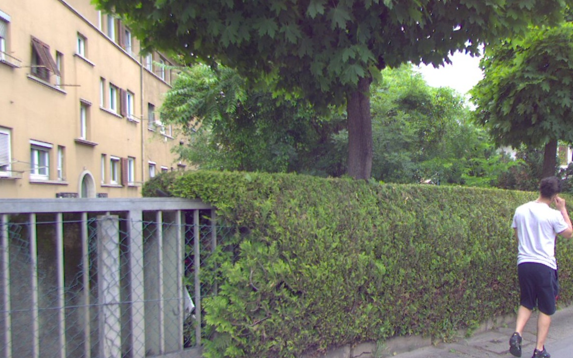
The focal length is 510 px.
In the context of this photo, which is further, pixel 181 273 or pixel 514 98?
pixel 514 98

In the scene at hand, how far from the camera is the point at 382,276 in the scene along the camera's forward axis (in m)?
4.40

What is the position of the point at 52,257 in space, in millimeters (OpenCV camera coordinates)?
(-1411, 461, 3209)

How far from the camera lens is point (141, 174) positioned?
26227 mm

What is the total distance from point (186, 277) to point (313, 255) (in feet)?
3.12

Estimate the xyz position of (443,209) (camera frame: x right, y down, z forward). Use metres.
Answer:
(1.59, 0.30, 5.08)

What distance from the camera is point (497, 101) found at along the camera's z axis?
7694 mm

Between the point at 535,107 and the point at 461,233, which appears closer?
the point at 461,233

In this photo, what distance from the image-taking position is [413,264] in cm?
469

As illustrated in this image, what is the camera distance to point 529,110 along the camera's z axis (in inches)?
280

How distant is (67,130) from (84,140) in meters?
1.17

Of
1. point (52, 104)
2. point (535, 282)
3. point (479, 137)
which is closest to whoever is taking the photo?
point (535, 282)

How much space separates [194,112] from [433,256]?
9512 millimetres

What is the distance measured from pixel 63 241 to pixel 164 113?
10.2 m

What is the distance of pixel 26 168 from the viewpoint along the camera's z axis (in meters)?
14.9

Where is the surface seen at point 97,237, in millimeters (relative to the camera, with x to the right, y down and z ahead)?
(-1149, 350, 3233)

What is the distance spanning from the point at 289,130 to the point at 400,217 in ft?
29.9

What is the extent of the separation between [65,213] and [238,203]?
110cm

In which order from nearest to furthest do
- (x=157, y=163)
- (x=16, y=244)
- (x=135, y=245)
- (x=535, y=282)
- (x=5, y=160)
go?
(x=16, y=244) < (x=135, y=245) < (x=535, y=282) < (x=5, y=160) < (x=157, y=163)

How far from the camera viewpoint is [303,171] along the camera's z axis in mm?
4160

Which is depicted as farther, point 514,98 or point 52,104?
point 52,104

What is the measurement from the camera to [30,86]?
52.0 feet

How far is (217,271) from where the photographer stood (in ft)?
12.0
